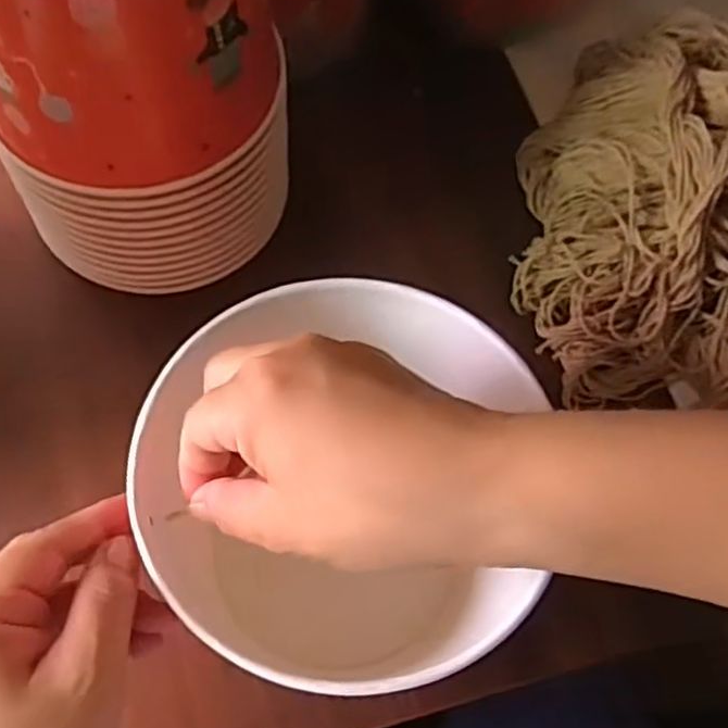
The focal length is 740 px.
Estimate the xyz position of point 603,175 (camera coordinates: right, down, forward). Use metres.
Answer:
(0.131, -0.100, 0.445)

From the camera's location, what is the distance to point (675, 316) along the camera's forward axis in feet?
1.467

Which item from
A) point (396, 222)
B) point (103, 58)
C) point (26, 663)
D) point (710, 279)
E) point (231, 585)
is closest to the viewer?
point (26, 663)

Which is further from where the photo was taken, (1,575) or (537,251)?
(537,251)

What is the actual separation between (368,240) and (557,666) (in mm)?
285

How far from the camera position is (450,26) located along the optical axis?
52.9 cm

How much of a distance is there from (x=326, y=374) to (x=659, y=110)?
296mm

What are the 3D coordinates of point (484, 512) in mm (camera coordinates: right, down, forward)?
(33, 43, 208)

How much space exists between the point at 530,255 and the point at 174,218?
205mm

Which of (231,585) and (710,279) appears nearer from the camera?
(231,585)

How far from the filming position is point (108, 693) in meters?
0.222

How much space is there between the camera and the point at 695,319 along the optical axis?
1.473 ft

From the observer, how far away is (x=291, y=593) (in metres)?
0.385

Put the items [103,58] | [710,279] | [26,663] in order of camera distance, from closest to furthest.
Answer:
[26,663], [103,58], [710,279]

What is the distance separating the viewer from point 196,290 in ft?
1.519

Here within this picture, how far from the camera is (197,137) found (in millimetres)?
377

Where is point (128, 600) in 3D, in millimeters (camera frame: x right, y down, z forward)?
(-84, 84, 246)

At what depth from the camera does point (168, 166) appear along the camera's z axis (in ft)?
1.254

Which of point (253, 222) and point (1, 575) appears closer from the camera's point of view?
point (1, 575)

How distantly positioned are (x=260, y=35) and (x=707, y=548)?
0.308 metres

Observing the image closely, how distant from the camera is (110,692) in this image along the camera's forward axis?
223mm

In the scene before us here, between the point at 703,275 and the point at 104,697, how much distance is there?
366 mm

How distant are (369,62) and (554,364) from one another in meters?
0.239
